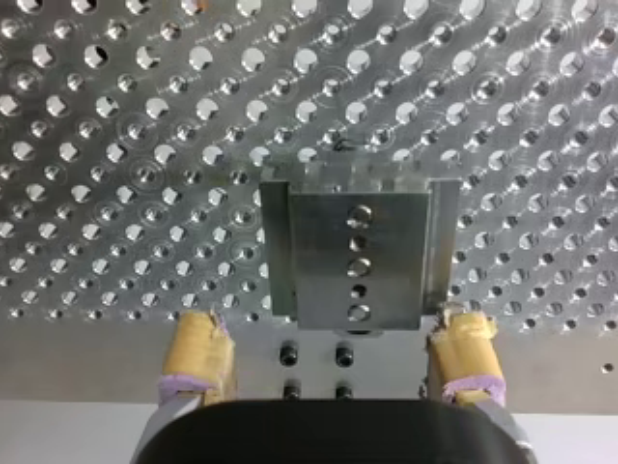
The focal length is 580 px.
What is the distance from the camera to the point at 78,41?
22.5cm

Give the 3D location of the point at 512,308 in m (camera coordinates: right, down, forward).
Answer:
(0.102, 0.038, 0.286)

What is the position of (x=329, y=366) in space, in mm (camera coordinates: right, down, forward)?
(11, 73, 313)

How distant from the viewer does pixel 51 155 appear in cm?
25.2

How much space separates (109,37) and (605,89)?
19.0 cm

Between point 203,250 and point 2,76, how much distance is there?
0.352ft

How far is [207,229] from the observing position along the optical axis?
0.882 ft

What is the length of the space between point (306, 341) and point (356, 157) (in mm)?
110

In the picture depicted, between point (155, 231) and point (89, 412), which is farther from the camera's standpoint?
point (89, 412)

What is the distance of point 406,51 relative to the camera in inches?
8.66

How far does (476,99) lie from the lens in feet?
0.750

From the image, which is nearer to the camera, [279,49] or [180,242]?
[279,49]

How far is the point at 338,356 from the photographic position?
0.305 metres

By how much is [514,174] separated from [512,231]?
0.094ft

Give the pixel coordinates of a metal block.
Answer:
[354,256]

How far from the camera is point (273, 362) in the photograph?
0.313m

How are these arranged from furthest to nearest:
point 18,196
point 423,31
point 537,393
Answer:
point 537,393, point 18,196, point 423,31

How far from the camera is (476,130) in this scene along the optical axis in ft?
0.772
